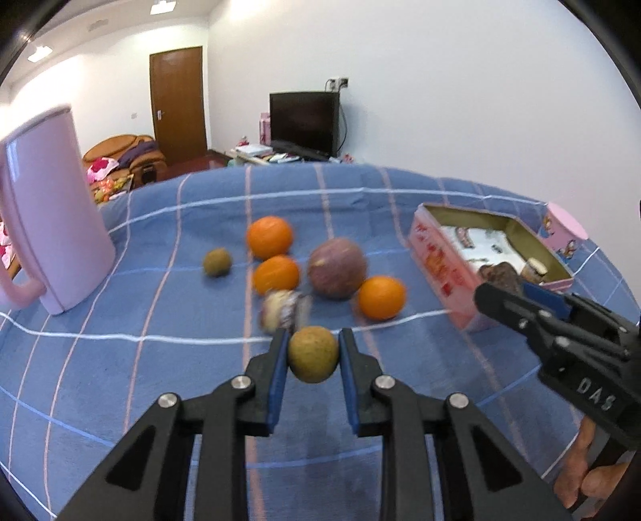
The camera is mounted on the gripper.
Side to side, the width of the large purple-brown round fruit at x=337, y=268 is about 1.9 in.
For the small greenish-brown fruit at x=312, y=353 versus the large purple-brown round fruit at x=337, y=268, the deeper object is the large purple-brown round fruit.
